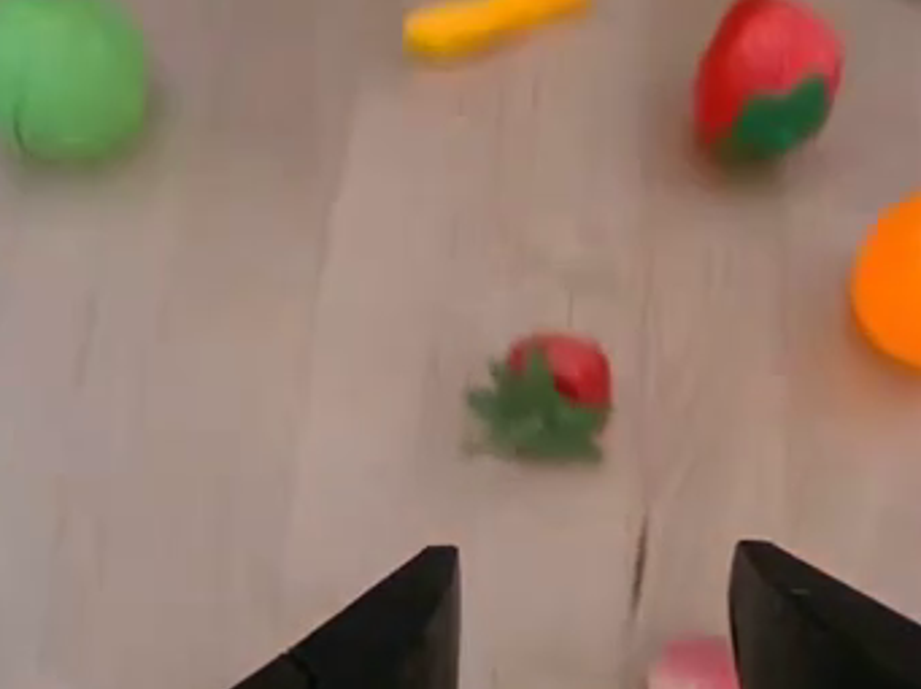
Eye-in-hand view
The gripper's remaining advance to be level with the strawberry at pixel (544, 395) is 11.7 cm.
